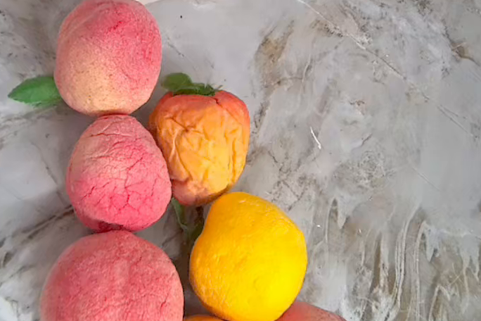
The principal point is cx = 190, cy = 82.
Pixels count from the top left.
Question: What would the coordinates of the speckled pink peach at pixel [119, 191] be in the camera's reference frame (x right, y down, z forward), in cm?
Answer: (-3.4, 4.2, 24.6)

